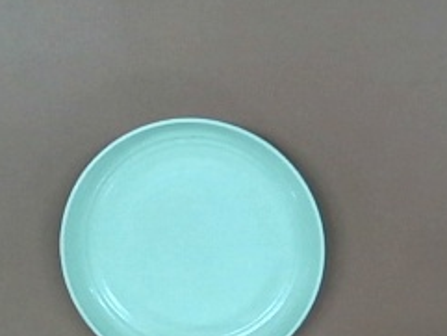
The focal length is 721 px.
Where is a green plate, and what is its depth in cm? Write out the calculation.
Position in the image: (193, 249)
Opposite edges: (60, 247), (325, 247)
Span in pixels = 325 - 60 = 265 px
Physical span ~ 20.0 cm
Depth = focal length * physical span / span in pixels = 721 * 20.0 / 265 = 54.4 cm
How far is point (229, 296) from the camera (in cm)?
56.5
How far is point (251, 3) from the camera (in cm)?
52.7
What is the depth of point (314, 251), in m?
0.543
